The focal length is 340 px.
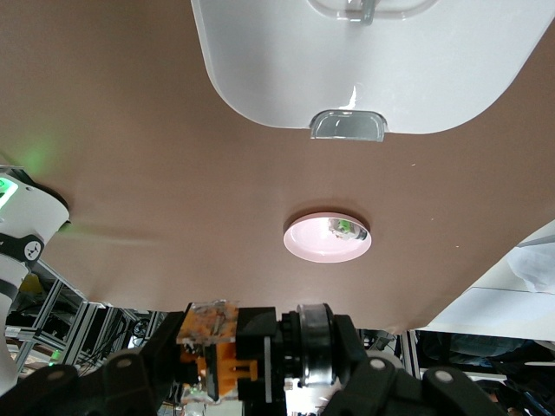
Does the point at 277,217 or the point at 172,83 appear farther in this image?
the point at 277,217

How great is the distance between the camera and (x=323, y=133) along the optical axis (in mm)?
290

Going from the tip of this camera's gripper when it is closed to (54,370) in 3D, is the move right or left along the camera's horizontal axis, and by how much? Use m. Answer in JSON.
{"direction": "left", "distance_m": 0.060}

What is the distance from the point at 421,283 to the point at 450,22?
2.515 ft

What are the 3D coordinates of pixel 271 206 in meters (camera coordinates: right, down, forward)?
(-0.016, -0.010, 0.650)

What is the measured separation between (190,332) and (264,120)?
8.00 inches

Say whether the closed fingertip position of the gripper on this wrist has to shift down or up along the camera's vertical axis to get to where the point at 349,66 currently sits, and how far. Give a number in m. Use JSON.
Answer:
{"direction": "up", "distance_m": 0.169}

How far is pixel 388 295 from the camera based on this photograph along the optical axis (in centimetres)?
94.8

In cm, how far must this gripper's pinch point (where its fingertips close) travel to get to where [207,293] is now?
92.4

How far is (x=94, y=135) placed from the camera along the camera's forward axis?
0.530 metres

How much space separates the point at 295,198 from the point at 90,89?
0.363 m

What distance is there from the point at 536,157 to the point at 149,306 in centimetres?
116.8

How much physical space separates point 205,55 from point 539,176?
547 millimetres

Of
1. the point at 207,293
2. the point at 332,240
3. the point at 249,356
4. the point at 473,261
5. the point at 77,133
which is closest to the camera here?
the point at 249,356

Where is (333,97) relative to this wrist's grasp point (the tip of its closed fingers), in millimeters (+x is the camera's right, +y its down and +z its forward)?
(53, -154, 104)

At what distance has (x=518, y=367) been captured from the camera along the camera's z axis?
1868 mm

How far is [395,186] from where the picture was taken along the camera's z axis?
57.6cm

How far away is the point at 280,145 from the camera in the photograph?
1.701 feet

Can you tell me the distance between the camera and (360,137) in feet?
0.957

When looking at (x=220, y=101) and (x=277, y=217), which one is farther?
(x=277, y=217)

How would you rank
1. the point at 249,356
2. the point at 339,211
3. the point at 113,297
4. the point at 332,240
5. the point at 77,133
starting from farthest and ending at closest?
1. the point at 113,297
2. the point at 332,240
3. the point at 339,211
4. the point at 77,133
5. the point at 249,356

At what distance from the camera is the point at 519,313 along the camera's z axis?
100.3 centimetres

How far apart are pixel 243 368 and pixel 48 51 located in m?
0.480

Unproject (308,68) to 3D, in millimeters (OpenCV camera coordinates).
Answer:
(21, -107, 250)

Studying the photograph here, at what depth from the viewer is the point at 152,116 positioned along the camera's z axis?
0.492 meters

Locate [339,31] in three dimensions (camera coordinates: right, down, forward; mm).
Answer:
(40, -123, 227)
